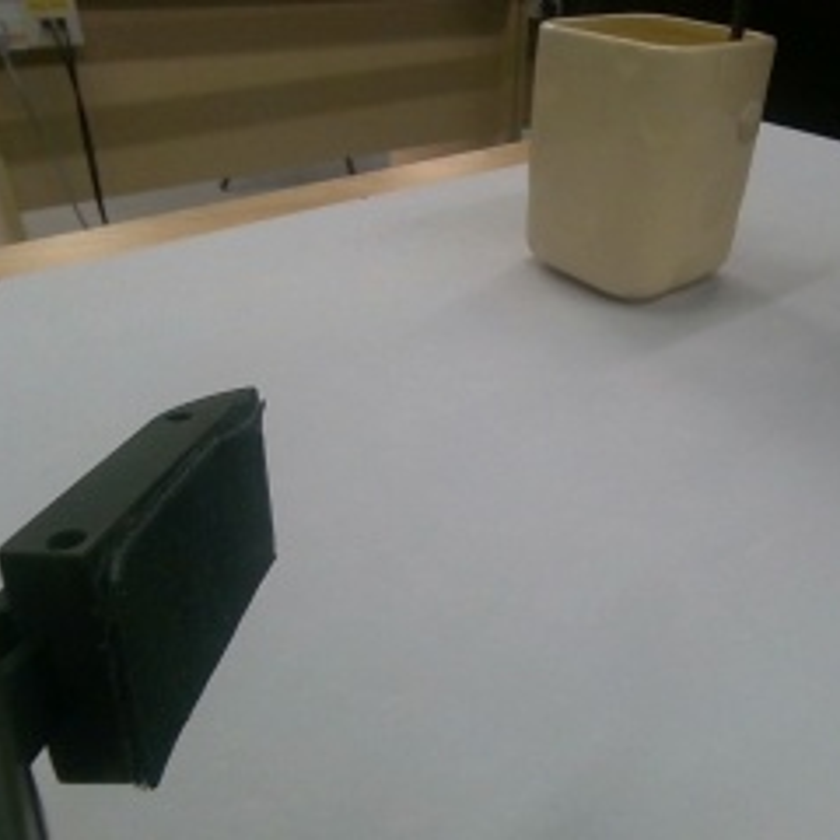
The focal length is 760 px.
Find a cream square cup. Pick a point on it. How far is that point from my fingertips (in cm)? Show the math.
Where the fingertips would meet: pixel (576, 463), depth ~ 11.2 cm
Cream square cup: pixel (649, 148), depth ~ 30.5 cm
Forward = object depth - fingertip depth = 30.5 - 11.2 = 19.3 cm
Right of the fingertips ~ 4.8 cm
Down from the fingertips ~ -11.5 cm
Straight-line distance = sqrt(forward**2 + right**2 + down**2) = sqrt(19.3**2 + 4.8**2 + (-11.5)**2) = 23.0 cm
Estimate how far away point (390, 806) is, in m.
0.16
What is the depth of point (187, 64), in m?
1.42
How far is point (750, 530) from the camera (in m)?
0.23
